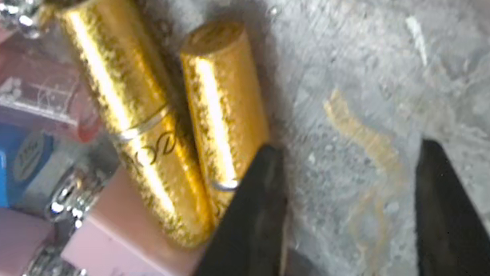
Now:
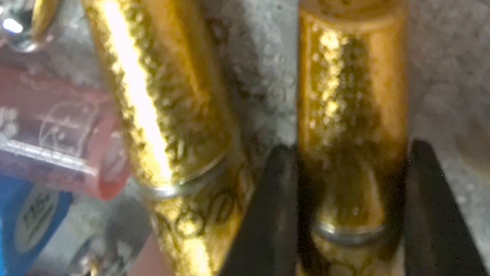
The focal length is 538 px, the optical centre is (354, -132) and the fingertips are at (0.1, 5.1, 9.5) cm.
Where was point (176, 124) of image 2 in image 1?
[127, 88]
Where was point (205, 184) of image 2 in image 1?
[152, 129]
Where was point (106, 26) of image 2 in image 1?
[72, 28]
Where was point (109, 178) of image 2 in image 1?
[86, 127]
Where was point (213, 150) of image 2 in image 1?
[157, 106]
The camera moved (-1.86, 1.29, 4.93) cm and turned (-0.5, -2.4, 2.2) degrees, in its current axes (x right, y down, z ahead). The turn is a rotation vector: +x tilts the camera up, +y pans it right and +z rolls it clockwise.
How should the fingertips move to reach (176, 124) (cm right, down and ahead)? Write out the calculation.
In image 1: (127, 88)
Lens distortion: small, but non-square pixels can throw off triangulation
Depth by eye ≈ 9.2 cm
Right of the camera ≈ -3.0 cm
Down from the camera ≈ 4.1 cm
Offset = (right, down, depth) − fingertips = (-3.0, 4.1, 9.2) − (0.1, 5.1, 9.5) = (-3.1, -1.0, -0.3) cm
Between the fingers? maybe
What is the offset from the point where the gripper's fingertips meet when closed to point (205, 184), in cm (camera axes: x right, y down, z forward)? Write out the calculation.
In image 1: (152, 129)
Lens distortion: small, but non-square pixels can throw off triangulation
Depth by eye ≈ 9.5 cm
Right of the camera ≈ -2.6 cm
Down from the camera ≈ 5.2 cm
Offset = (right, down, depth) − fingertips = (-2.6, 5.2, 9.5) − (0.1, 5.1, 9.5) = (-2.7, 0.1, 0.0) cm
Between the fingers? maybe
